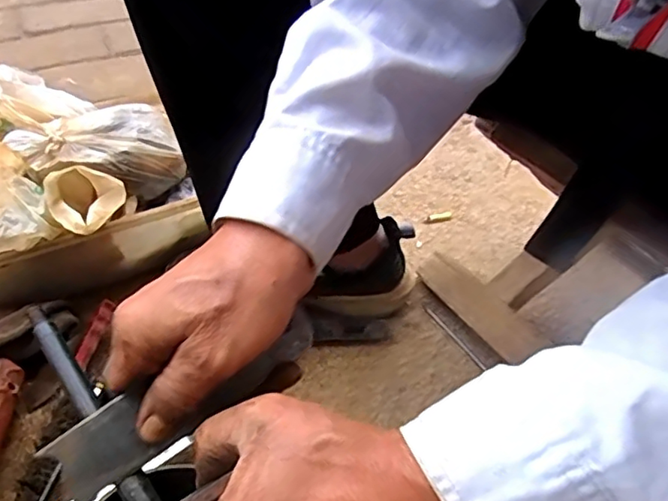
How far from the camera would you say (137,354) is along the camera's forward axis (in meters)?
0.251

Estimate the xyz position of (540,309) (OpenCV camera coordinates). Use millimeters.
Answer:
(218, 66, 699)

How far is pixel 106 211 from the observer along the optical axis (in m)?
0.533

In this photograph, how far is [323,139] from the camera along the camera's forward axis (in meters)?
0.270

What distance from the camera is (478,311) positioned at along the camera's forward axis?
0.647 m

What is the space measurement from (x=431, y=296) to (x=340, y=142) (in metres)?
0.436

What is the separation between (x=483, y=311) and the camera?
646 mm

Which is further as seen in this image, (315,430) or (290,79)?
(290,79)

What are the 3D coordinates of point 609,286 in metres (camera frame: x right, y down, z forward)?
(0.281, 0.039, 0.684)

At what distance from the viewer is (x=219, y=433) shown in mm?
247

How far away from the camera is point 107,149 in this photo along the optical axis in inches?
22.73

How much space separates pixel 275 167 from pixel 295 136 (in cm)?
1.7

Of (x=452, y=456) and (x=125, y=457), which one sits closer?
(x=452, y=456)

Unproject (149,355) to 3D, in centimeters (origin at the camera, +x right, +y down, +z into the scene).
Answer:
(-8.5, 4.8, 25.3)

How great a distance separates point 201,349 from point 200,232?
41.6 cm

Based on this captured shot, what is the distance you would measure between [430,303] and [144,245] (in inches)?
12.79

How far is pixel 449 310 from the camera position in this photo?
2.233 feet

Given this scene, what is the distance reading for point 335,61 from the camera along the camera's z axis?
0.944 ft

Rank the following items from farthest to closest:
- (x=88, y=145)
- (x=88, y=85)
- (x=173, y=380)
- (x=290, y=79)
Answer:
(x=88, y=85) > (x=88, y=145) > (x=290, y=79) > (x=173, y=380)

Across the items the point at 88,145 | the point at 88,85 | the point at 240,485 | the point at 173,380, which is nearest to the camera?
the point at 240,485

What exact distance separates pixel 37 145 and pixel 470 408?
506 millimetres

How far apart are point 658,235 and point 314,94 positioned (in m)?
0.245

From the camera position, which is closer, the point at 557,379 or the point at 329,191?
the point at 557,379
